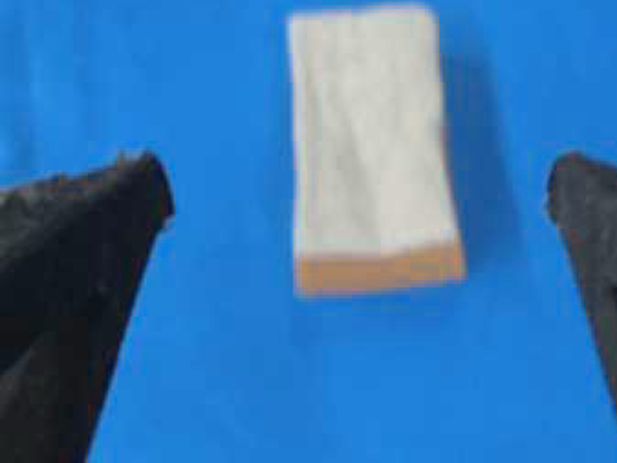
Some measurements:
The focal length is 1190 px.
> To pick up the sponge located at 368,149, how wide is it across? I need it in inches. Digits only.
2.1
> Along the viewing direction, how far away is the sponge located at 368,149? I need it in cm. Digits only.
42.8
